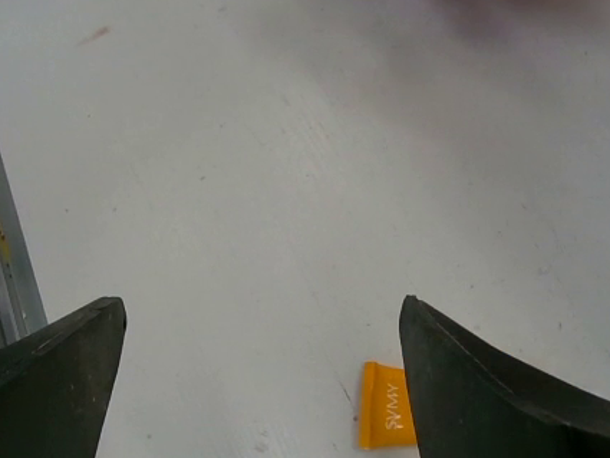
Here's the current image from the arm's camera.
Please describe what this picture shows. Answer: The picture shows a pale, slightly marked surface viewed between two dark gripper fingers, with a small orange item bearing white lettering partly hidden near the bottom and a grey strip along the left edge.
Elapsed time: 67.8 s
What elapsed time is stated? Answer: The stated elapsed time is 67.8 seconds.
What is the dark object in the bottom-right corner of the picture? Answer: A gripper finger.
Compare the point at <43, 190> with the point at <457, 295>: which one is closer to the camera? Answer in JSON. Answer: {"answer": "point at <457, 295>"}
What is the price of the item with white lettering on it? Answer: The photo cannot tell.
